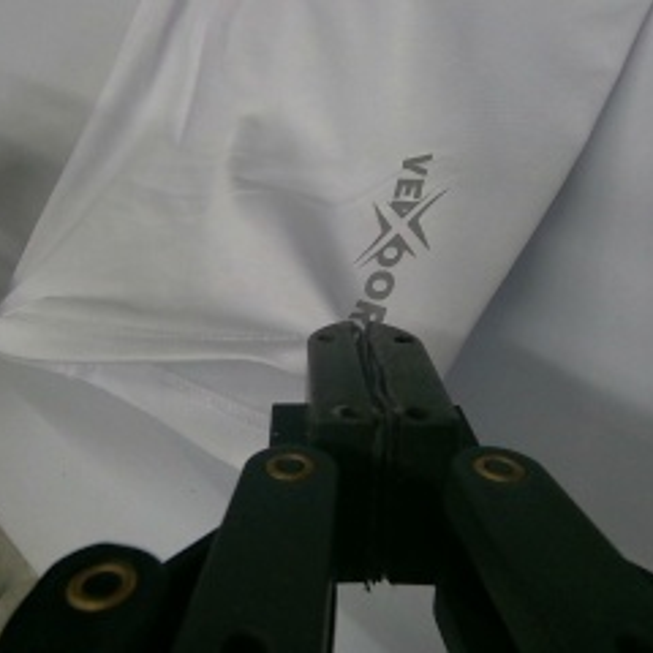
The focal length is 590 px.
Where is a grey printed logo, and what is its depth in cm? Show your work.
Pixel: (401, 216)
Edges: (379, 234), (429, 249)
Apparent span = √((429 − 379)² + (249 − 234)²) = 52 px
Actual span ≈ 1.5 cm
Distance = focal length × actual span / apparent span = 590 × 1.5 / 52 = 17.0 cm
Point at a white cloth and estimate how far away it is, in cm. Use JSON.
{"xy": [333, 142], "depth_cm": 19.8}
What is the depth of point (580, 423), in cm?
13.4
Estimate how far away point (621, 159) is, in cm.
15.5
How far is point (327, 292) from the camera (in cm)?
16.4
